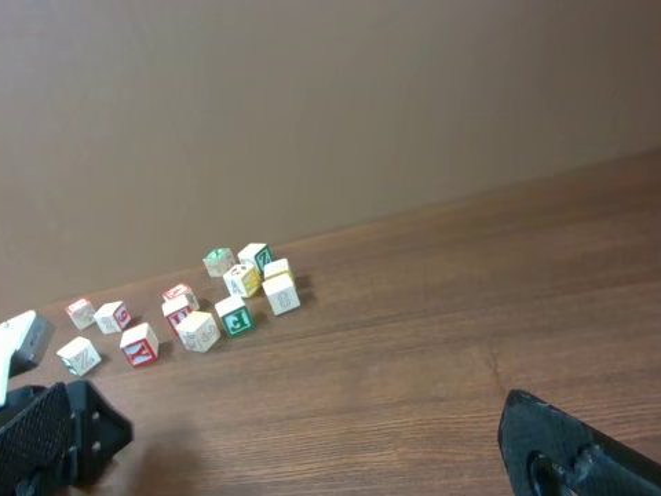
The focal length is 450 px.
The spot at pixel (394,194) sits 617 millimetres from the camera.
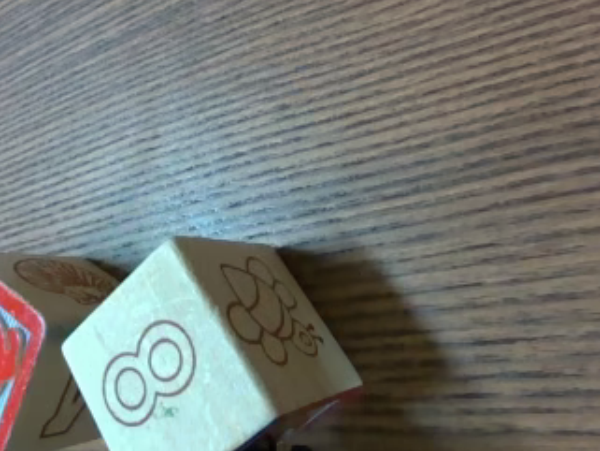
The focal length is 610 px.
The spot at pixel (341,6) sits 112 millimetres from the camera.
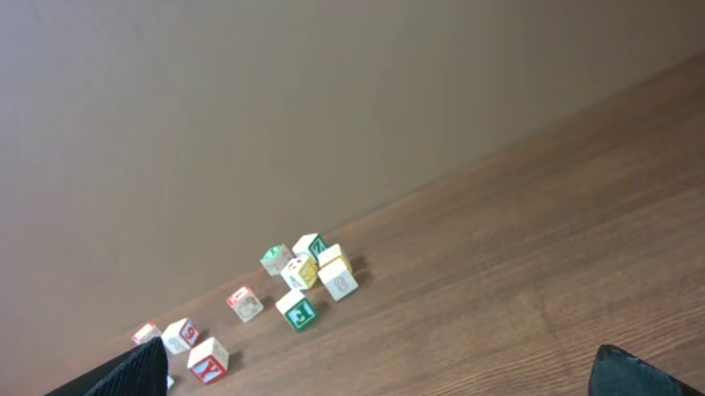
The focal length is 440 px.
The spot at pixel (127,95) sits 585 millimetres from the camera.
